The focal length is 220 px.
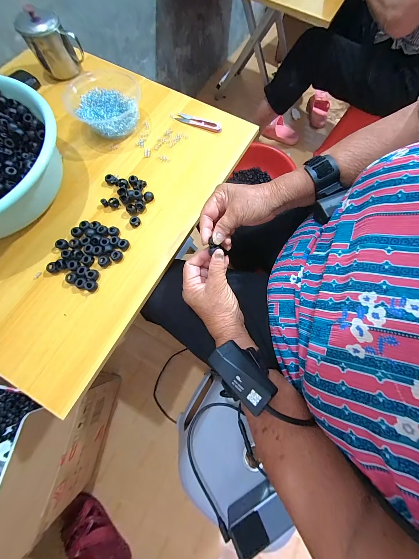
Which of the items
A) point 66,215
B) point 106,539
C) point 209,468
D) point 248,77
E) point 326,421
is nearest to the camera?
point 326,421

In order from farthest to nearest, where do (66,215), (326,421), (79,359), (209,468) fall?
(209,468)
(66,215)
(79,359)
(326,421)

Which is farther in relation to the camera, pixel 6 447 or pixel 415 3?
pixel 6 447

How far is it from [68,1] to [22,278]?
687 millimetres

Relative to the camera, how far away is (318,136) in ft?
3.338

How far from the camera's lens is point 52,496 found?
59.1cm

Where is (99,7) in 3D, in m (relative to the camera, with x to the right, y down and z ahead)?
(-0.298, -0.747, 0.533)

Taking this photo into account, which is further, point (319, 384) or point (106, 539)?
point (106, 539)

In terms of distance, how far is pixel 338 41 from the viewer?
0.601 m

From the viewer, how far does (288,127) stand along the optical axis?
1.021 metres

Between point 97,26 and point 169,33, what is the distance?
351mm

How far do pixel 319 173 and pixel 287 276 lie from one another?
144 mm

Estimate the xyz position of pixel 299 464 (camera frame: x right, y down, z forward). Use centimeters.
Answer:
(8.4, 16.3, 21.3)

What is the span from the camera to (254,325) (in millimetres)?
332

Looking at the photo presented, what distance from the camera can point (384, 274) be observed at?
0.154 meters

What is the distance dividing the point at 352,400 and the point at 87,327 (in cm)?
34.5

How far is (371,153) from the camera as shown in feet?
0.791

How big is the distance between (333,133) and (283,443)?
114.5 cm

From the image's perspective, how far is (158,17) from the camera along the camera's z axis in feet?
2.205

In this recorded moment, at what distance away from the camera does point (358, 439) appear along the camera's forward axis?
15.4 centimetres

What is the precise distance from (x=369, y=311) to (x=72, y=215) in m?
0.461

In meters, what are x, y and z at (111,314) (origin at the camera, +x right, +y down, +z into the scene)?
(-0.148, 0.048, 0.359)

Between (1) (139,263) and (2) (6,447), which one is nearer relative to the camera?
(1) (139,263)
